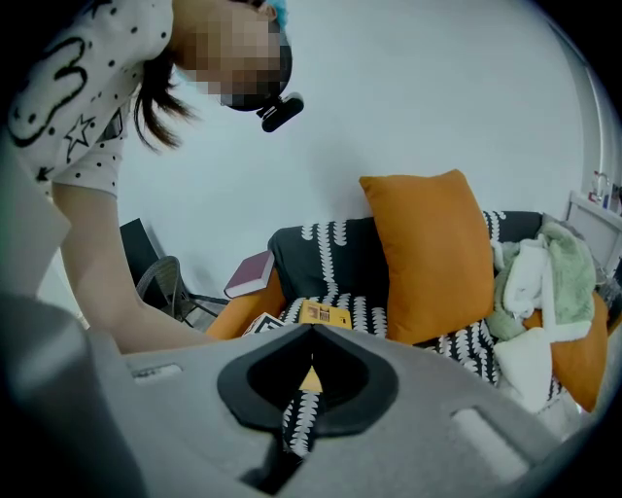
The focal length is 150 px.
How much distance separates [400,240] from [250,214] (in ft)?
2.063

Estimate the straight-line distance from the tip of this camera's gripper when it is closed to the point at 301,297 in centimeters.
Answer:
57.6

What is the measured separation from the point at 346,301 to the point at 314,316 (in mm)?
213

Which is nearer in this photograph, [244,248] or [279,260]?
[279,260]

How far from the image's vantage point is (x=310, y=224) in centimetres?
60.5

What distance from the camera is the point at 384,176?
0.393 metres

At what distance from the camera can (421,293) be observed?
305 mm

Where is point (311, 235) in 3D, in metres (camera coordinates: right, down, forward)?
(-0.007, -0.061, 0.577)

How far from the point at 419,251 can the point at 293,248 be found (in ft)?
1.478

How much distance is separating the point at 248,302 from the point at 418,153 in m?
0.775

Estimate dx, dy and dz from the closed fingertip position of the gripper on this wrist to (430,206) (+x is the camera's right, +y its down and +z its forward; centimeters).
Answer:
(31.2, -17.0, 21.0)

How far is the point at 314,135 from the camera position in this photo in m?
0.442

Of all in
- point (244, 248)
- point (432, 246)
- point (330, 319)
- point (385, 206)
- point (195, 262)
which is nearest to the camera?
point (432, 246)

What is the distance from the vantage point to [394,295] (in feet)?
1.171

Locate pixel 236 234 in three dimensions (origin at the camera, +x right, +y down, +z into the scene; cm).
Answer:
(-41.2, -8.9, 73.8)

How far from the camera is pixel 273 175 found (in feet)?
1.794

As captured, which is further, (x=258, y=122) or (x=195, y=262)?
(x=195, y=262)

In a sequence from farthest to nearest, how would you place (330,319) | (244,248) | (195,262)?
(195,262), (244,248), (330,319)

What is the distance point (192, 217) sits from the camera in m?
0.764

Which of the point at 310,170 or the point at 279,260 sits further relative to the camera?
the point at 279,260

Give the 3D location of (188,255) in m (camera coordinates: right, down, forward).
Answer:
(-1.010, 0.032, 0.978)

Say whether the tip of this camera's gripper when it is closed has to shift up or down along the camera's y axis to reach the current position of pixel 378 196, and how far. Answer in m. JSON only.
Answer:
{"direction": "up", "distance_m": 0.206}

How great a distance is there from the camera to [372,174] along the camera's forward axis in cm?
46.5

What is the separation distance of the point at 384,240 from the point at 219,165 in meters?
0.761

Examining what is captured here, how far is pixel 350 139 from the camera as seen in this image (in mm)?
424

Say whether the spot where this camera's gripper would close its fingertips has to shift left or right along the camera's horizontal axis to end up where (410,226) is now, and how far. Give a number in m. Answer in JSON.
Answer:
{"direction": "right", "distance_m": 0.252}

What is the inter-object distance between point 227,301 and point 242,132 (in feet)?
3.965
